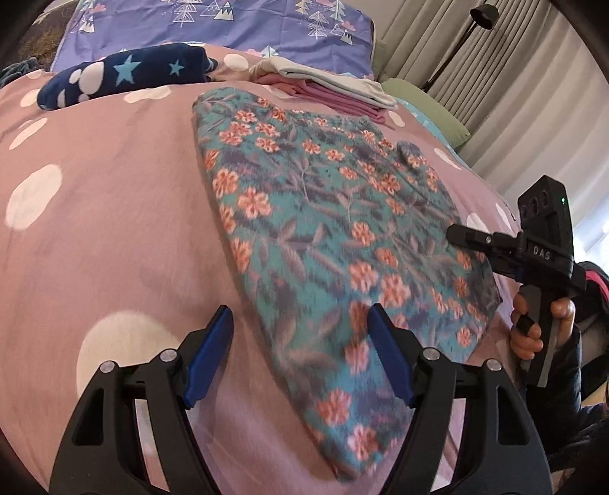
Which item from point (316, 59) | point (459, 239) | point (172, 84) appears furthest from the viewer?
point (316, 59)

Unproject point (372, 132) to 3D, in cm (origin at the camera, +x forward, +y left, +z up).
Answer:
(25.2, -8.7, 13.9)

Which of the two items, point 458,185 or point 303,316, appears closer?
point 303,316

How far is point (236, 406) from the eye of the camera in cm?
8.2

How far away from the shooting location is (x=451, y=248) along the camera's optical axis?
167 mm

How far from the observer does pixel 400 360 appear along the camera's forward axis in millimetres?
72

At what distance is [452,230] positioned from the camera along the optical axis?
0.554 ft

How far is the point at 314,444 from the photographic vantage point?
0.08m

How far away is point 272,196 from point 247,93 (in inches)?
5.48

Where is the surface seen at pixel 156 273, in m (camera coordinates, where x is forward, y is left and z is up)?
(0.103, 0.074, -0.013)

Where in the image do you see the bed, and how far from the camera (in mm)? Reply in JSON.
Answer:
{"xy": [114, 198], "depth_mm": 115}

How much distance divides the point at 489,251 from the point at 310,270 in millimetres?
159

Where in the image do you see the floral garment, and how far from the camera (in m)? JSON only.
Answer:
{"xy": [327, 243], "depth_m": 0.124}

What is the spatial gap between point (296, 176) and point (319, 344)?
109 mm

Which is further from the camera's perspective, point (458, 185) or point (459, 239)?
point (458, 185)

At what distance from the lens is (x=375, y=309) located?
0.10 m

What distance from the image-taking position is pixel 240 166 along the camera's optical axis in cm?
13.9

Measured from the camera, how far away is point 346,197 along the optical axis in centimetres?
16.2

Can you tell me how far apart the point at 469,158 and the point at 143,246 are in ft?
4.30
